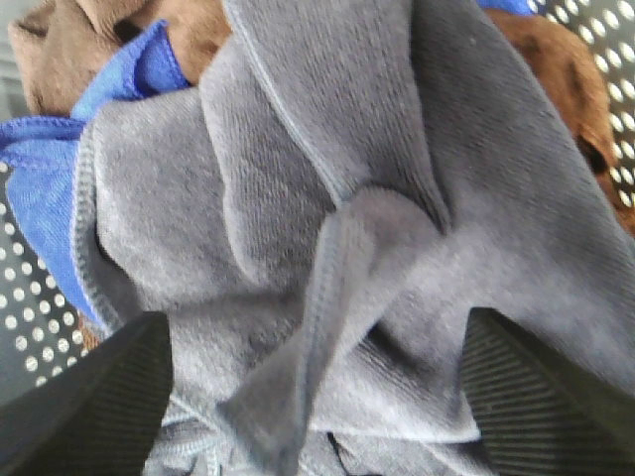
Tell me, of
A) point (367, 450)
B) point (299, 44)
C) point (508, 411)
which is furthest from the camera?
point (367, 450)

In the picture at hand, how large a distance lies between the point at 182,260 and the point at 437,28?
12.0 centimetres

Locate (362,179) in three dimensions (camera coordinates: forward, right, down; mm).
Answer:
(149, 14, -11)

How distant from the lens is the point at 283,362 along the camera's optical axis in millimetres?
108

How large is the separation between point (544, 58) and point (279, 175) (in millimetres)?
93

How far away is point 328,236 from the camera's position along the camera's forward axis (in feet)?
0.403

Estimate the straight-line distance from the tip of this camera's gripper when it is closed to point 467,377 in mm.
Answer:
37

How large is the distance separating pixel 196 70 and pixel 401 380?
135 millimetres

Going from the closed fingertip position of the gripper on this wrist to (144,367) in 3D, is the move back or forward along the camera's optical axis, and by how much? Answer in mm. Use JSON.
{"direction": "back", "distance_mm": 19}

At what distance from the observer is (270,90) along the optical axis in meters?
0.151

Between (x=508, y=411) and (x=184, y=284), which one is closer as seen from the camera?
(x=508, y=411)

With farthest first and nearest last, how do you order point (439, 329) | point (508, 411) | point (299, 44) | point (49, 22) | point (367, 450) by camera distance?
1. point (49, 22)
2. point (367, 450)
3. point (439, 329)
4. point (299, 44)
5. point (508, 411)

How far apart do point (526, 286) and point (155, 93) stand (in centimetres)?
14.9

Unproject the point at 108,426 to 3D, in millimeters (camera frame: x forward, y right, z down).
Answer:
(87, -37, 37)

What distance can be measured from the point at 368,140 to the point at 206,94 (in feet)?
0.195

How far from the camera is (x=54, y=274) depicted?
8.36 inches

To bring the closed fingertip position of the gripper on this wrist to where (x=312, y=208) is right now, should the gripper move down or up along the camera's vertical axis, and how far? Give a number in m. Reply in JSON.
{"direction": "up", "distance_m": 0.034}

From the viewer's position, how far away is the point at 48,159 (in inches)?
7.85

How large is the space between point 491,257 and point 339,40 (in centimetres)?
8.1

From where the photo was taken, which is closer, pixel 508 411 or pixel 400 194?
pixel 508 411

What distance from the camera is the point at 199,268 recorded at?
0.188 m

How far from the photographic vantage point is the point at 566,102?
0.523ft

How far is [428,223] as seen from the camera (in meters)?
0.147

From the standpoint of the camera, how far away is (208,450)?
0.715ft

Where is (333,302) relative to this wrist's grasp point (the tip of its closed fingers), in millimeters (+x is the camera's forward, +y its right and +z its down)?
(-8, 4, -12)

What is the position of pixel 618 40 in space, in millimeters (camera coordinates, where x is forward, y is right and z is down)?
(138, 85, -49)

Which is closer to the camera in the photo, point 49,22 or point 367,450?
point 367,450
